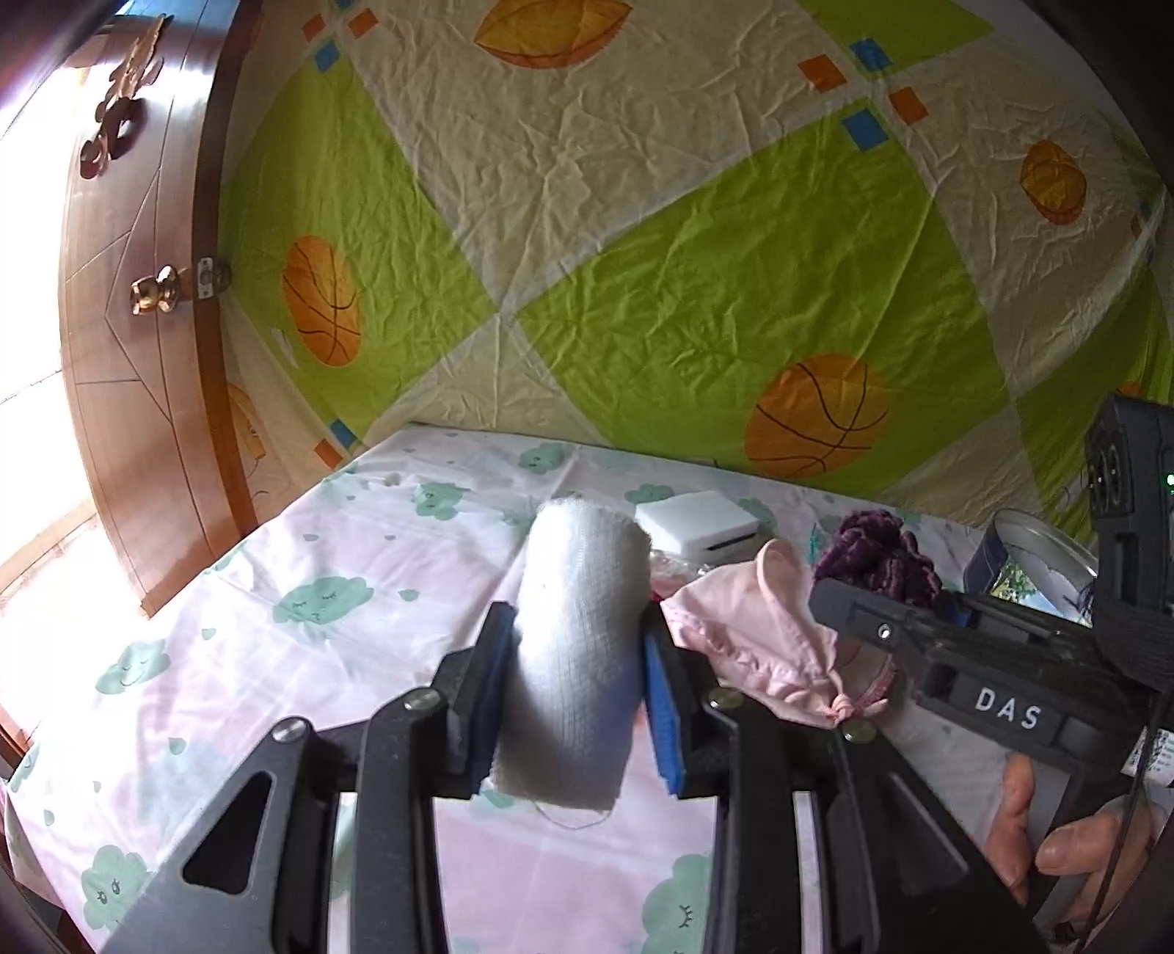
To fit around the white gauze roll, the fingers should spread 3 cm.
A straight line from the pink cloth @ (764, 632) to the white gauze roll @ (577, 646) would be 15 cm long.
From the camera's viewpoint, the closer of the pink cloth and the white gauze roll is the white gauze roll.
